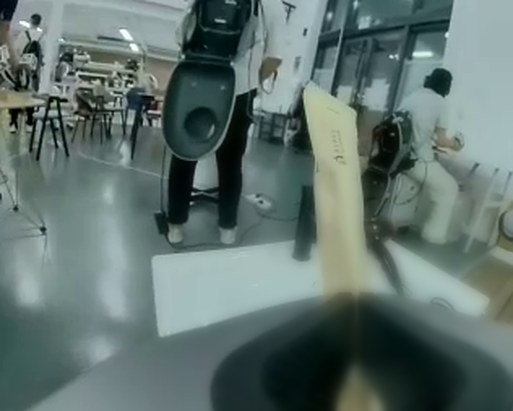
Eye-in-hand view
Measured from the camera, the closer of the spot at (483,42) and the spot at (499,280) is the spot at (499,280).
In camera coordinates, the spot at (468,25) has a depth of 1.57 metres.
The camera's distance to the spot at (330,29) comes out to 4.60 metres.
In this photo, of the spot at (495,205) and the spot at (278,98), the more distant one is the spot at (278,98).
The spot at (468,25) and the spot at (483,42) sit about 0.33 metres from each other.
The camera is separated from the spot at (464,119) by 1.83 metres.
